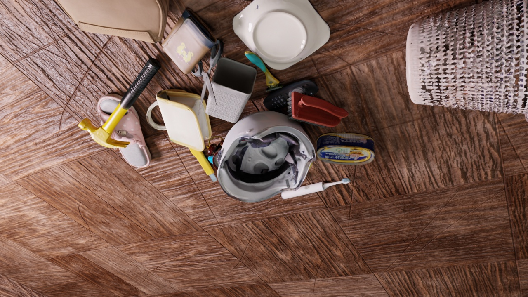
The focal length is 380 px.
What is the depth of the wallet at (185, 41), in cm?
79.7
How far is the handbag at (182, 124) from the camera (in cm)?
97.4
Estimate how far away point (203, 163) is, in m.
1.117
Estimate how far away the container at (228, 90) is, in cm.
86.2
